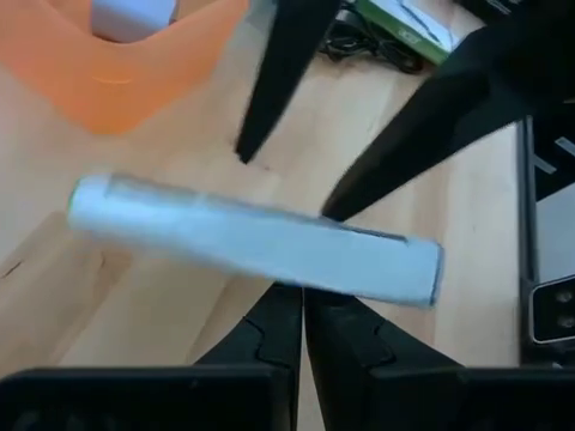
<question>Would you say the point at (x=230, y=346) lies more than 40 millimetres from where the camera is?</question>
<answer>Yes</answer>
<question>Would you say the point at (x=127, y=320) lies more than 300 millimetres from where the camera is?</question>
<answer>No</answer>
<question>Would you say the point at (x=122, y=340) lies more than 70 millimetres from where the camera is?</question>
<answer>Yes</answer>
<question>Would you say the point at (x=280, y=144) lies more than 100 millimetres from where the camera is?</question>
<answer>Yes</answer>
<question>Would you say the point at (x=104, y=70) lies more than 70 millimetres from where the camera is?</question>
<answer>Yes</answer>
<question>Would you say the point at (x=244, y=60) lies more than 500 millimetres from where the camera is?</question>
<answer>No</answer>
